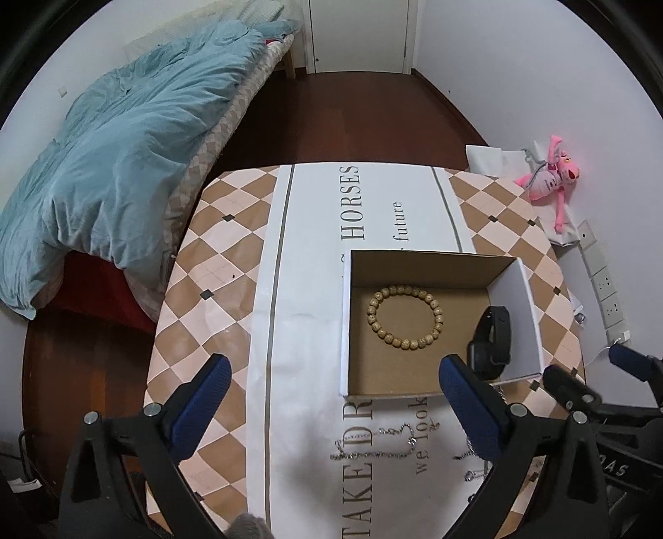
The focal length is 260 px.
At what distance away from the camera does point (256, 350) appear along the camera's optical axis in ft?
0.81

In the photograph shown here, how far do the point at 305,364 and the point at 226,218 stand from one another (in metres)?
0.23

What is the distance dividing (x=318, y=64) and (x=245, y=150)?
133.7 cm

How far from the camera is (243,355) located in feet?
0.80

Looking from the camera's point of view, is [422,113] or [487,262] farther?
[422,113]

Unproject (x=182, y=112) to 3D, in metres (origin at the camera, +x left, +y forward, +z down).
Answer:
(0.283, 0.337, -0.318)

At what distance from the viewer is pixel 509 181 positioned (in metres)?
0.36

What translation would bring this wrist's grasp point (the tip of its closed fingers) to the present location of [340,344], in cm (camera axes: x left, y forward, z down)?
(-0.7, 11.9, 2.8)

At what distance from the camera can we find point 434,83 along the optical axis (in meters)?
1.38

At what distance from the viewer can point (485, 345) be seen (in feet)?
0.69

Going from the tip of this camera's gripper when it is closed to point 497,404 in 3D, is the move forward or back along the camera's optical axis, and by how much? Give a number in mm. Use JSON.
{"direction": "back", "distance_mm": 64}

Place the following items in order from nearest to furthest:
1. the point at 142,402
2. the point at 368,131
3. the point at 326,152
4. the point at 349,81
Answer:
the point at 142,402 < the point at 326,152 < the point at 368,131 < the point at 349,81

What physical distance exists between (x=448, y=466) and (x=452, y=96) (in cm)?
185.8

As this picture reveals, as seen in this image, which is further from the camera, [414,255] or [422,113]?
[422,113]

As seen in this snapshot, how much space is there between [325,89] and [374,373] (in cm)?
195.6

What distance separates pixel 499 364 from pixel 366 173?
0.31 metres

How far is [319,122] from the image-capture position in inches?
47.96

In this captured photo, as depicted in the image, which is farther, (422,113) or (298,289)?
(422,113)

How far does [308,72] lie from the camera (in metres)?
1.67

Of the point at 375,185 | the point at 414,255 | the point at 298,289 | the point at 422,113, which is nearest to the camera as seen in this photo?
the point at 414,255

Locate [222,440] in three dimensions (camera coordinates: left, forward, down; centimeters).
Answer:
(11.2, 20.3, 16.0)

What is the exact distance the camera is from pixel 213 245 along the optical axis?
309 mm

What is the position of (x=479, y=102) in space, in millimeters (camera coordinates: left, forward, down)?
(-791, 950, -975)

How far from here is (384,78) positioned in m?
1.61

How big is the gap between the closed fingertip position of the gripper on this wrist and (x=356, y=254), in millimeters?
108

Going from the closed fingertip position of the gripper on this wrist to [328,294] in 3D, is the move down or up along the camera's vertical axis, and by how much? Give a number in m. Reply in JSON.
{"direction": "up", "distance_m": 0.022}

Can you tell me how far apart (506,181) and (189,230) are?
537 mm
